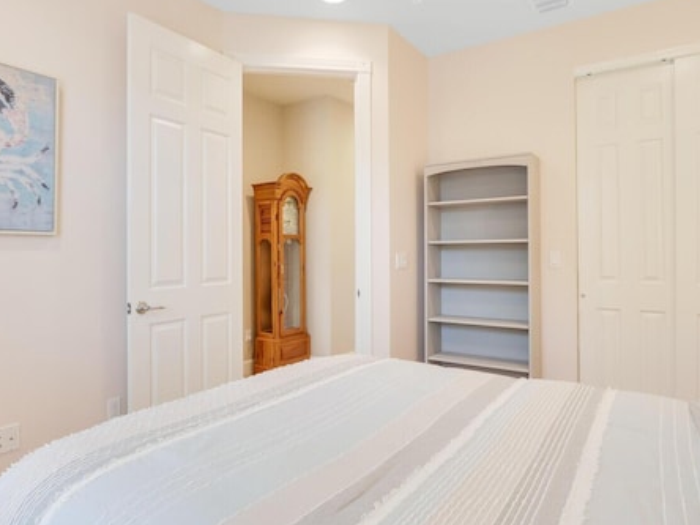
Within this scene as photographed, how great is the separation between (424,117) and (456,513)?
315 centimetres

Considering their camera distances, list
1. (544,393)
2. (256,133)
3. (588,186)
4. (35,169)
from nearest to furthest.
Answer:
(544,393) < (35,169) < (588,186) < (256,133)

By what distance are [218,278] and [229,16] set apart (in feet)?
5.34

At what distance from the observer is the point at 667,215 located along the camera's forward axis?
285 centimetres

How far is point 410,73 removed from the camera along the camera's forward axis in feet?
11.1

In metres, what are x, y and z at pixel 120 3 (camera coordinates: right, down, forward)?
(-1.17, -1.32, 2.37)

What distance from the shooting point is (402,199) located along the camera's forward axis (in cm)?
328

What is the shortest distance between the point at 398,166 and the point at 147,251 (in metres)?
1.69

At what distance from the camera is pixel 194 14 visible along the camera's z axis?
2735 millimetres

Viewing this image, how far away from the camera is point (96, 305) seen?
2310 mm

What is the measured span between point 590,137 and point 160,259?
8.84 feet

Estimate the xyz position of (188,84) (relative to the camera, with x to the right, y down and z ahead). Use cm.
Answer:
(-88, -97, 254)

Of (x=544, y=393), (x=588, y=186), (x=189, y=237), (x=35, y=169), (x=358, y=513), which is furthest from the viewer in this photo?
(x=588, y=186)

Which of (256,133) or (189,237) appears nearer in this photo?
(189,237)

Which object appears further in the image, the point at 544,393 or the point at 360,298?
the point at 360,298

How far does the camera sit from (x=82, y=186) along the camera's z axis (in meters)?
2.24

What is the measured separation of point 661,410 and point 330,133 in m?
3.80

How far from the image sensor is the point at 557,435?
1.24 meters

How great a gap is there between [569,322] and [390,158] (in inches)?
62.0

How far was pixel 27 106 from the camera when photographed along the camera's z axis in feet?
6.57

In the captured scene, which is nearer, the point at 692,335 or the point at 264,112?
the point at 692,335

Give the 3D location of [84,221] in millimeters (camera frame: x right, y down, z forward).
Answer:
(-1269, -199, 2243)

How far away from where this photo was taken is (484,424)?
4.31 ft
